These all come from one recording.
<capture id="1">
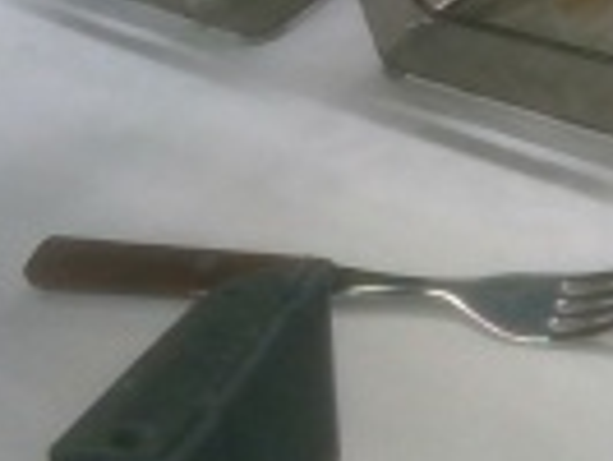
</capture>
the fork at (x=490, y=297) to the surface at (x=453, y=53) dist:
9.9 centimetres
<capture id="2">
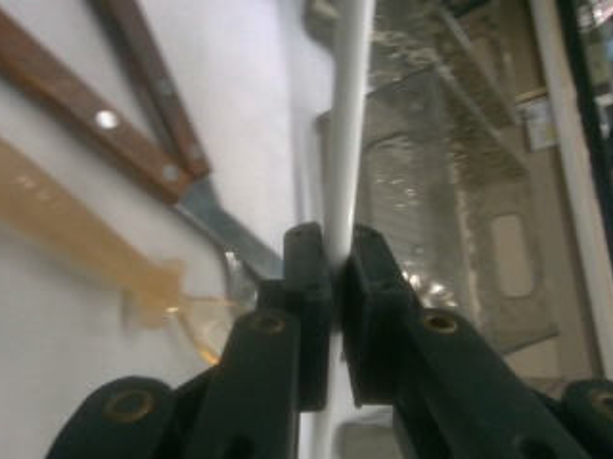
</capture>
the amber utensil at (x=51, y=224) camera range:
11.2 centimetres
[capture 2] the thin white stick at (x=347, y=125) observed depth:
7.9 centimetres
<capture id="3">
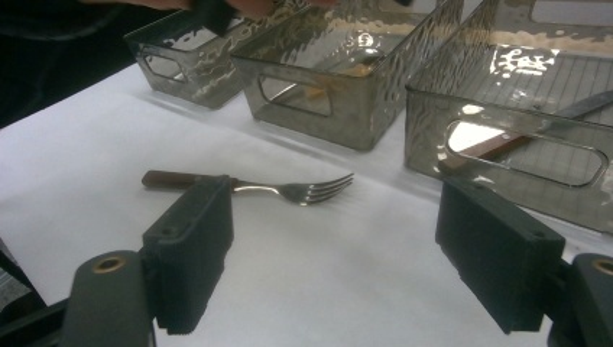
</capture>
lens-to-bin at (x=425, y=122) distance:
22.4 centimetres
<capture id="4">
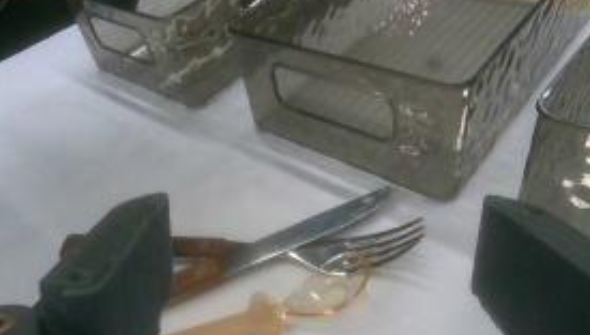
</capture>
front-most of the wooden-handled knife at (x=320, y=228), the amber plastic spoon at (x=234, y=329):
the amber plastic spoon
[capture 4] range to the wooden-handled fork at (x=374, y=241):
24.3 centimetres
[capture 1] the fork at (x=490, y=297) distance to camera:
26.3 centimetres
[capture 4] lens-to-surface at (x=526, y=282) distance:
8.2 centimetres
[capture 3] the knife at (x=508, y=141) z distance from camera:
26.5 centimetres
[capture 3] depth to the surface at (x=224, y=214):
9.2 centimetres
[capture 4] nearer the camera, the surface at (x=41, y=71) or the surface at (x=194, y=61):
the surface at (x=194, y=61)
